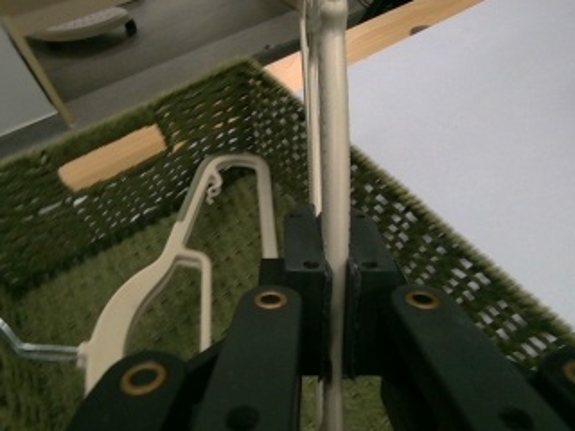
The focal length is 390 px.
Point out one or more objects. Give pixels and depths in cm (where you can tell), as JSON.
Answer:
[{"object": "cream hanger", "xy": [333, 133]}, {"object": "basket", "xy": [459, 261], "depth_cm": 21.9}]

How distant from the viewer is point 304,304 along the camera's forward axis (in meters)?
0.080

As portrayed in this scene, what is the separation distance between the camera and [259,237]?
1.160 ft

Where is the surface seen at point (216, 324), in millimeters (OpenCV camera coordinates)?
(-56, 86, 308)

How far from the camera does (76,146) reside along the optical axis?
279 mm

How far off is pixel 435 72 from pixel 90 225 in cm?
44.2

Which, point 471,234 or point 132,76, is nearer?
point 471,234

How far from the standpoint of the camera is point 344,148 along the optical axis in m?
0.081

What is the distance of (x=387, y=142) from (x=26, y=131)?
53.52 inches

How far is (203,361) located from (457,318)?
0.045m

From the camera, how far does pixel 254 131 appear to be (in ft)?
1.230

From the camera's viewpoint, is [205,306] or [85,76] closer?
[205,306]

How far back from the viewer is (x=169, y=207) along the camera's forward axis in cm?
37.0

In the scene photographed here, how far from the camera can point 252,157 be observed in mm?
389

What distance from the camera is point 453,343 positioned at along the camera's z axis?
60 mm

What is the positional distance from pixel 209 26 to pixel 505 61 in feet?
5.137

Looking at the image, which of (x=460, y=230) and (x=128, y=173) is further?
(x=460, y=230)

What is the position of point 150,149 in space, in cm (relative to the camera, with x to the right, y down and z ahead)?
(-15.8, -7.5, 44.5)
